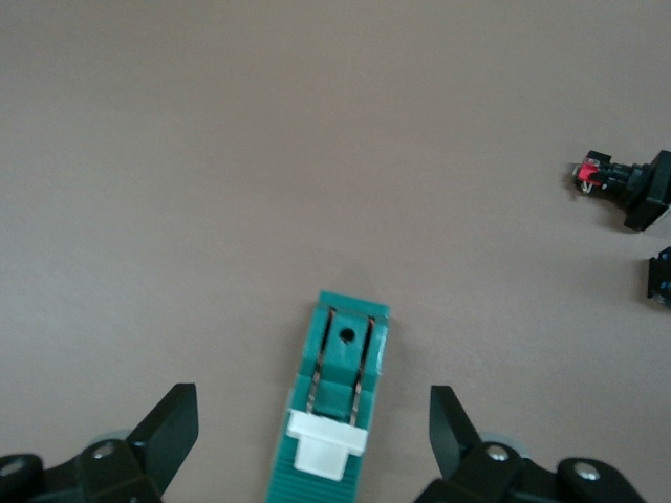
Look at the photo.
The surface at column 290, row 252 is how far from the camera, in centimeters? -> The camera is 28.1 cm from the surface at column 290, row 252.
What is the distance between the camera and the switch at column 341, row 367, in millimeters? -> 206 mm, roughly.
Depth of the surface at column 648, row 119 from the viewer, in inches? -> Approximately 13.4 in.
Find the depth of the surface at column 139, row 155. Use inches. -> Around 12.1 in.
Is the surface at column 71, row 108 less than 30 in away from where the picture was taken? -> Yes.
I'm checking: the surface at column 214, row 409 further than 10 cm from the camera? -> Yes.
